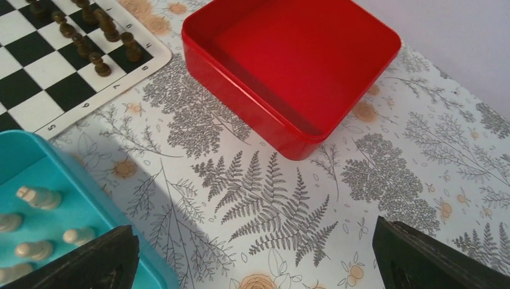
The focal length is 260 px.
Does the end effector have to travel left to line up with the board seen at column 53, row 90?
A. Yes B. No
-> A
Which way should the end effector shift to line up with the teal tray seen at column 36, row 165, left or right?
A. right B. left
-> B
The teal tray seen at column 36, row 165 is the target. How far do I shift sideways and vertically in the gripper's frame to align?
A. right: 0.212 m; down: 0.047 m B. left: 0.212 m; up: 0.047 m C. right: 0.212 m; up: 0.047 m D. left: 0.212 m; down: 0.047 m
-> D
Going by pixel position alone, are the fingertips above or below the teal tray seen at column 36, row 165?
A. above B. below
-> B
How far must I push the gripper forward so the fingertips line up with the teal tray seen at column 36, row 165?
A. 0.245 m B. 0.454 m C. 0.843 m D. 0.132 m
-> D
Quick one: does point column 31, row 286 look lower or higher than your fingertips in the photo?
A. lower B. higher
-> A
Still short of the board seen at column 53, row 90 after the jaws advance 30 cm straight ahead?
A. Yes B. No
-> B
